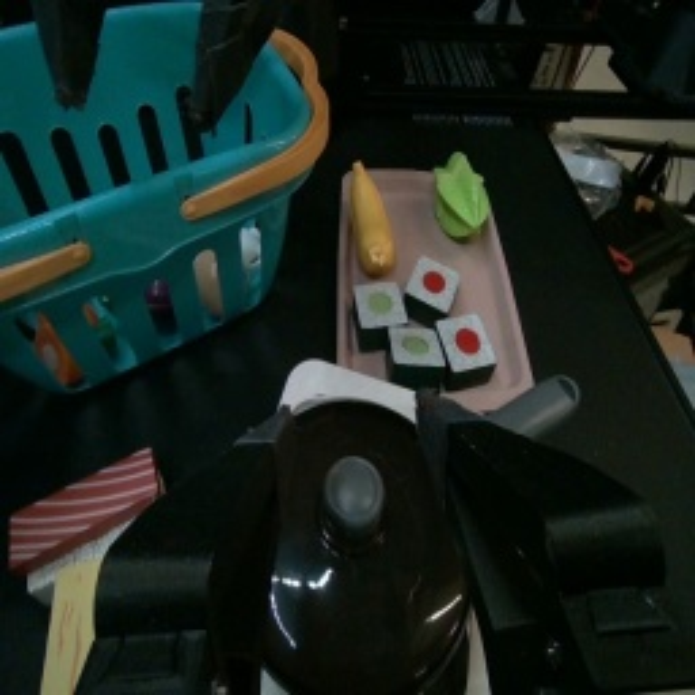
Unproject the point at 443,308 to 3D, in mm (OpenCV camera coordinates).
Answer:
(74, -25, 335)

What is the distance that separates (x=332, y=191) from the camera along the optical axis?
42.7cm

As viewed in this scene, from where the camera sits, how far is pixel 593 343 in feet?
1.148

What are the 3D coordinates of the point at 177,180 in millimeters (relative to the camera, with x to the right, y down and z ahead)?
(-87, -65, 216)

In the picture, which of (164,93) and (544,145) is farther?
(544,145)

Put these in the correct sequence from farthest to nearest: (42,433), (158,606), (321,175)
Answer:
(321,175) → (42,433) → (158,606)

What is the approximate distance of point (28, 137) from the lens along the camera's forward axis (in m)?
0.314

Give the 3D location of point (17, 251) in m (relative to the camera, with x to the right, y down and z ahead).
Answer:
(-0.155, -0.035, 0.196)

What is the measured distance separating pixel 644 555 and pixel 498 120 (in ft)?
1.679

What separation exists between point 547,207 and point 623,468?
22.0cm

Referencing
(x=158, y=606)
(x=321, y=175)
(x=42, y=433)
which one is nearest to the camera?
(x=158, y=606)

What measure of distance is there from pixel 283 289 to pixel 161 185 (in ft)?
0.501

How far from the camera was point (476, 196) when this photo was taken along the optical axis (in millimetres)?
390

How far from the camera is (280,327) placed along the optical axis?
340mm

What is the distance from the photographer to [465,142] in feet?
1.584

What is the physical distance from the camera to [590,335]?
354mm

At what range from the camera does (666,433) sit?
1.025ft

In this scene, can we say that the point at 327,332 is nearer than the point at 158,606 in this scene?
No

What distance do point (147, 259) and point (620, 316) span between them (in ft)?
1.216

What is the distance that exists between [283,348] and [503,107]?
0.368 m

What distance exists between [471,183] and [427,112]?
150 mm

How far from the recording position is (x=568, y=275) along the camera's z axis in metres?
0.387
